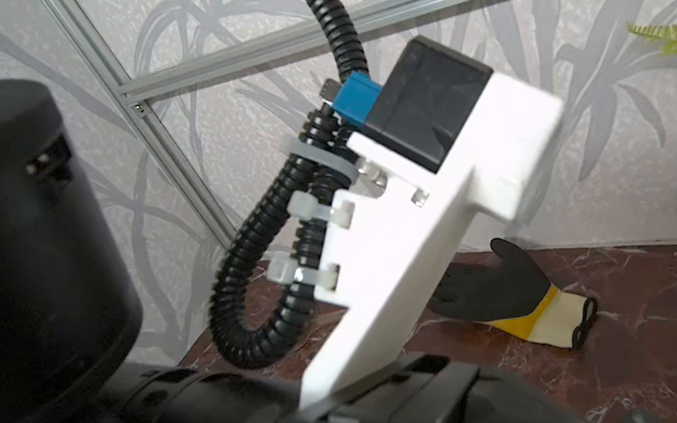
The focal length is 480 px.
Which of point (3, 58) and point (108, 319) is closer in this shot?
point (108, 319)

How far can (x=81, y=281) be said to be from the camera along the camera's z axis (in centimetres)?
12.1

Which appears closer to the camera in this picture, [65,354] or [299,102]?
[65,354]

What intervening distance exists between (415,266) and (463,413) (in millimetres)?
32

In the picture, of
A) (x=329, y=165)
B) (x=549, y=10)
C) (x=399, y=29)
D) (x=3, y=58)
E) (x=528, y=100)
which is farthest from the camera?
(x=3, y=58)

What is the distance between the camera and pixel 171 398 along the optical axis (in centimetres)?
13.9

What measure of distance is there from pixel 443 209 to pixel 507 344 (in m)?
0.543

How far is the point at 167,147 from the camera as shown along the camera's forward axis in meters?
0.983

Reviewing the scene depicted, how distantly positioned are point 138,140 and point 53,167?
911mm

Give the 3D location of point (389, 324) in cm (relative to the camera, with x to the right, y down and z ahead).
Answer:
(1.4, 2.5, 12.1)

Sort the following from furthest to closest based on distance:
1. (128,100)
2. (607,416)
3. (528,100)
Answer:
(128,100) → (607,416) → (528,100)

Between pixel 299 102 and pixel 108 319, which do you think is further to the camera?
pixel 299 102

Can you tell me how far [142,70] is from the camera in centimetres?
90.3

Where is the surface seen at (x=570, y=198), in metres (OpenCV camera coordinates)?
(0.331, -0.015, 0.635)

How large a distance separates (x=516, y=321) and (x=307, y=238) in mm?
517

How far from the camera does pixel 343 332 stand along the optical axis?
4.55 inches

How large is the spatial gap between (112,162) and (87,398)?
88.2 centimetres

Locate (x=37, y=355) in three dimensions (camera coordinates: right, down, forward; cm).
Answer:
(-5.8, 2.6, 11.7)

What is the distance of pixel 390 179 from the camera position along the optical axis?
0.130 meters

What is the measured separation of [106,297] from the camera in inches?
5.01

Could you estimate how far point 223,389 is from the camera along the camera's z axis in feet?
0.458

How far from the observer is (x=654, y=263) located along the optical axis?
55.6 cm

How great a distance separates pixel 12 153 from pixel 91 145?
88.3cm
